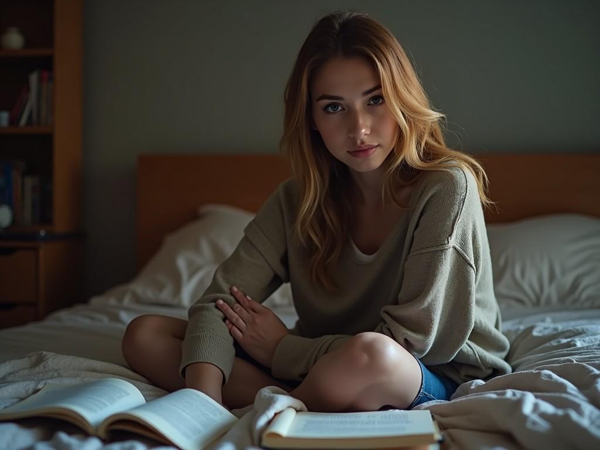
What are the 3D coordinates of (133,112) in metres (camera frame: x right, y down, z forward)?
(-0.77, -0.52, 2.79)

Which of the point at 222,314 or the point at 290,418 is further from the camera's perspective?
the point at 222,314

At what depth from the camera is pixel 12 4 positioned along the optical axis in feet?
9.16

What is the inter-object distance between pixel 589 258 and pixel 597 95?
2.64 ft

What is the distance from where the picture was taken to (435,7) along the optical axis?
249 centimetres

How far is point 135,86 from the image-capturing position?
2.78 m

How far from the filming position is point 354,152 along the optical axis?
1216 millimetres

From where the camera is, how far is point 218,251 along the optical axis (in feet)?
7.14

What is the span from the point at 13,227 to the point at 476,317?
7.20 ft

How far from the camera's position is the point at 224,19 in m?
2.68

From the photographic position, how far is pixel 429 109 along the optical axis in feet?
4.14

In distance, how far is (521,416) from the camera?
2.39ft

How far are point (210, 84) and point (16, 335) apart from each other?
1.48 m

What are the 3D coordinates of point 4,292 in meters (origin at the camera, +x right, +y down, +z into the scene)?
(-1.16, 0.26, 2.37)

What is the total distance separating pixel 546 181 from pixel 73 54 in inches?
82.1

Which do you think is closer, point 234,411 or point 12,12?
point 234,411

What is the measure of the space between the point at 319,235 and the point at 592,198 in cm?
141

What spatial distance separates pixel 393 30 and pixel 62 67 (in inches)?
56.4

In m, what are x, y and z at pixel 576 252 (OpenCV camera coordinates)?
(0.90, 0.09, 1.95)

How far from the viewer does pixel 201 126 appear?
272 cm

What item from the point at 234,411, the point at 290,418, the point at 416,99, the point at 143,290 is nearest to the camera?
the point at 290,418

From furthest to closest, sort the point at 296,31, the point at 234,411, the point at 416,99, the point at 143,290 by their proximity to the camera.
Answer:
1. the point at 296,31
2. the point at 143,290
3. the point at 416,99
4. the point at 234,411

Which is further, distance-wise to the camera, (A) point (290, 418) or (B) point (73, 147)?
(B) point (73, 147)
